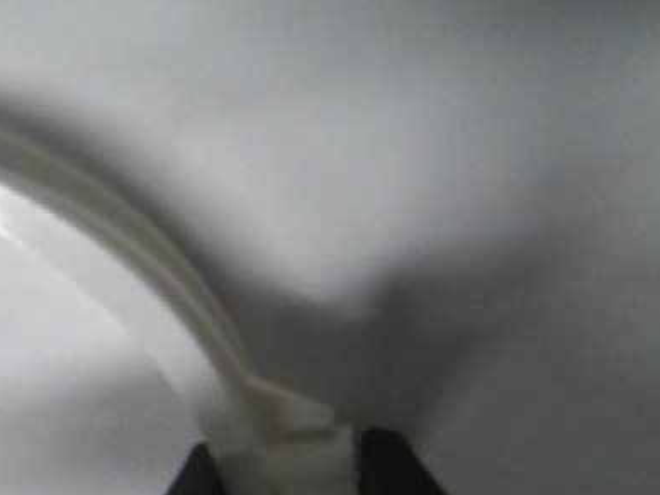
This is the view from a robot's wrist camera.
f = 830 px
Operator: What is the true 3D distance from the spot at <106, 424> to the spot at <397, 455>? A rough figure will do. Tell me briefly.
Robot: ~5 centimeters
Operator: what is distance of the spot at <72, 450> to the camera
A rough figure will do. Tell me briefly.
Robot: I'd estimate 13 centimeters.
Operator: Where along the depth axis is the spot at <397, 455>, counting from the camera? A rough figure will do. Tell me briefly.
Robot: Roughly 11 centimeters.
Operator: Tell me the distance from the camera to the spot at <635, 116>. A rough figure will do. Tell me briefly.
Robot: 11 centimeters or so.
